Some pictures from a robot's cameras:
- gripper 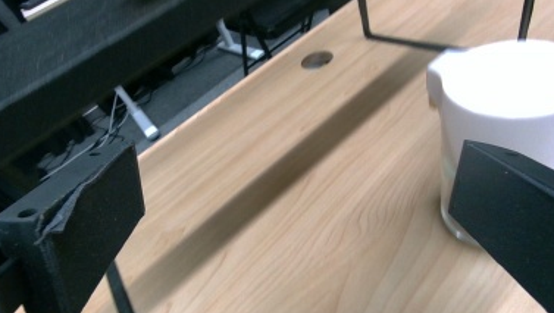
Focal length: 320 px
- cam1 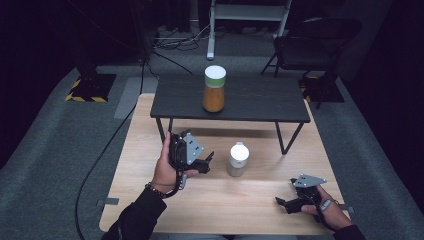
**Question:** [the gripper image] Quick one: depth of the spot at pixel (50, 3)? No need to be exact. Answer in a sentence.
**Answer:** The spot at pixel (50, 3) has a depth from the camera of 114 centimetres.

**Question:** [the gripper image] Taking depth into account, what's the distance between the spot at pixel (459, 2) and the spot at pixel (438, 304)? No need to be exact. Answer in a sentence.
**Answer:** A string stretched from the spot at pixel (459, 2) to the spot at pixel (438, 304) would measure 38 centimetres.

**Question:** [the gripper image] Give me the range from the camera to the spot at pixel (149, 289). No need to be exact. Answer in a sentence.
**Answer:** The distance from the camera to the spot at pixel (149, 289) is 25 centimetres.

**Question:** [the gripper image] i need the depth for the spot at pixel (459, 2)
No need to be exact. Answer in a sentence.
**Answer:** The camera's distance to the spot at pixel (459, 2) comes out to 40 centimetres.

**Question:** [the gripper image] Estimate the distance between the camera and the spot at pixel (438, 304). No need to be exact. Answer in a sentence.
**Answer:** In camera coordinates, the spot at pixel (438, 304) has a depth of 18 centimetres.

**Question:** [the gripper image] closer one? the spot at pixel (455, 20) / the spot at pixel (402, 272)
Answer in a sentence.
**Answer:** Of the spot at pixel (455, 20) and the spot at pixel (402, 272), the camera is closer to the spot at pixel (402, 272).

